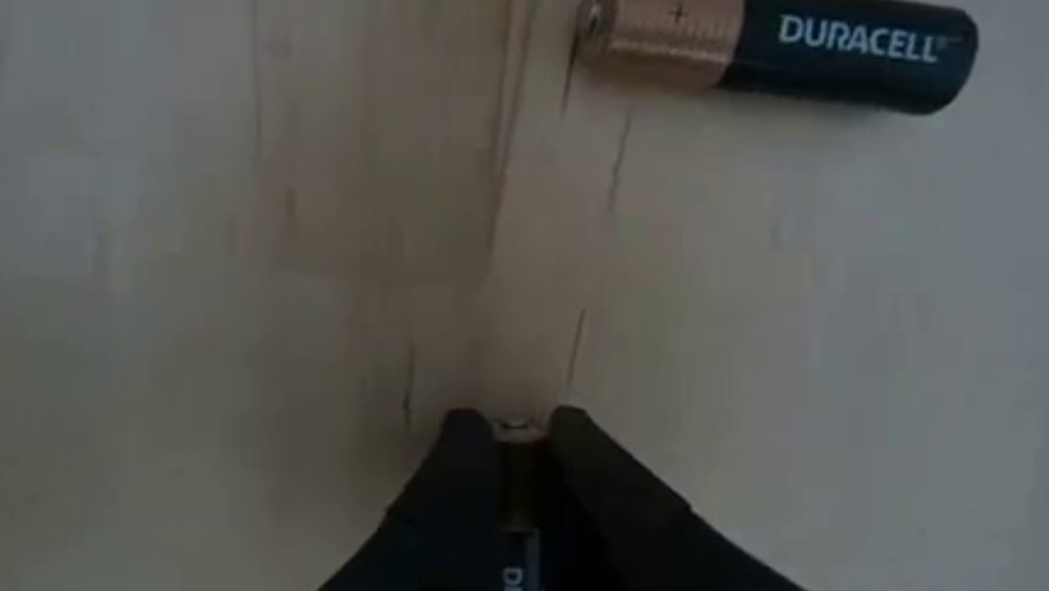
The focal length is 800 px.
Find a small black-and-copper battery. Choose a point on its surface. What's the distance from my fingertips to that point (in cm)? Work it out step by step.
Where the fingertips would meet: at (500, 443), depth ≈ 10.9 cm
Small black-and-copper battery: at (687, 28), depth ≈ 9.4 cm
Forward = object depth - fingertip depth = 9.4 - 10.9 = -1.5 cm
Right of the fingertips ≈ 2.1 cm
Down from the fingertips ≈ -5.2 cm
Straight-line distance = √(forward² + right² + down²) = √((-1.5)² + 2.1² + (-5.2)²) = 5.8 cm
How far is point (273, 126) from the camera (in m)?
0.10
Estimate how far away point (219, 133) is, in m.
0.10
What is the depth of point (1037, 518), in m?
0.13
